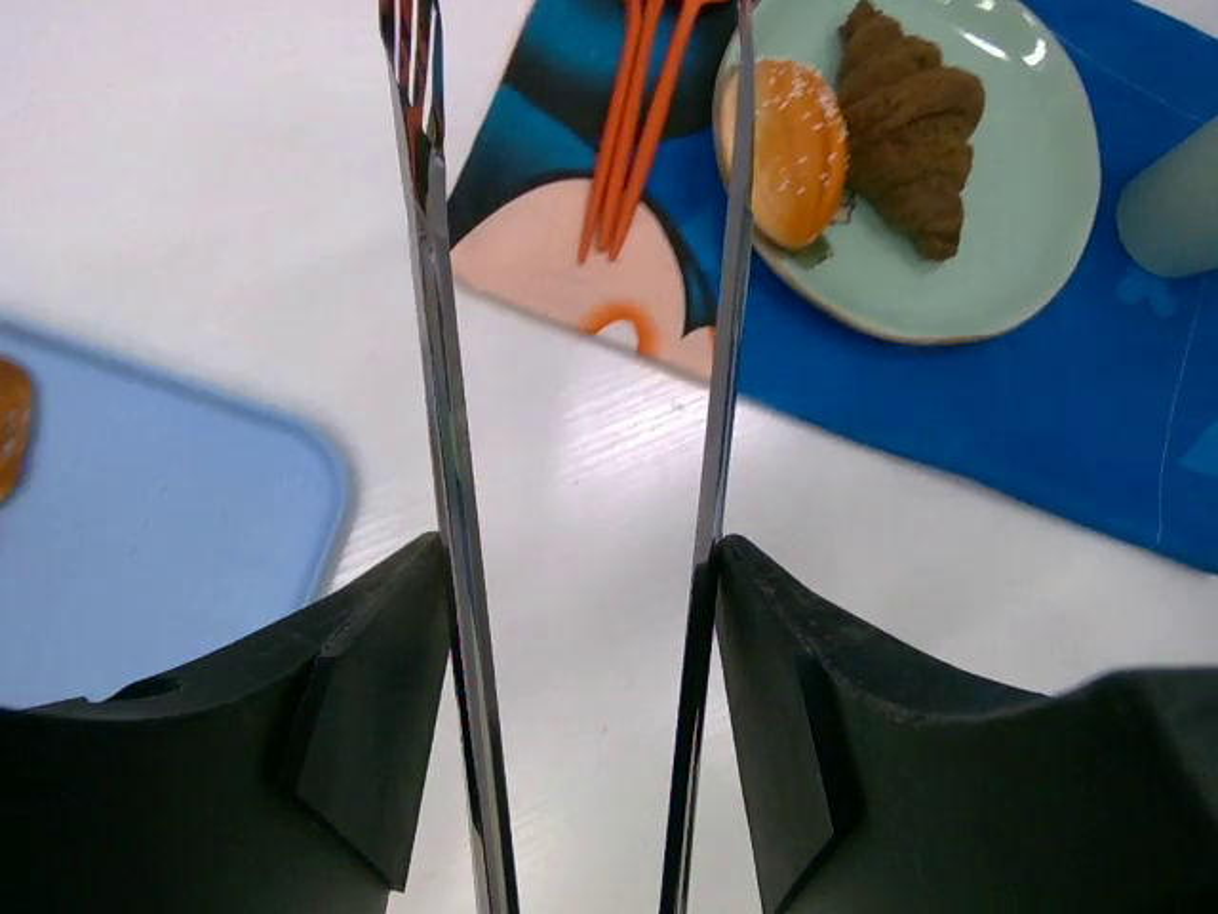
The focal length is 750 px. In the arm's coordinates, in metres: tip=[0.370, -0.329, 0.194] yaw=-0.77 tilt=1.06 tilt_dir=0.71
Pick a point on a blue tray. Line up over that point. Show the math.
Blue tray: at (172, 522)
Where the gripper would land: (534, 572)
Gap right in the picture: about -0.147 m
Gap up in the picture: about 0.020 m
Picture right, in the arm's axes = (cos(yaw), sin(yaw)) = (cos(-0.77), sin(-0.77)) = (0.718, -0.696)
Picture up, in the arm's axes = (-sin(yaw), cos(yaw)) = (0.696, 0.718)
Move = gap right * picture right + gap up * picture up = -0.147 * (0.718, -0.696) + 0.020 * (0.696, 0.718) = (-0.092, 0.117) m
Target = tip + move = (0.370, -0.329) + (-0.092, 0.117) = (0.278, -0.212) m
Length of the move = sqrt((-0.092)^2 + 0.117^2) = 0.149 m
Lined up already (within 0.02 m)? 0.149 >= 0.02, so no
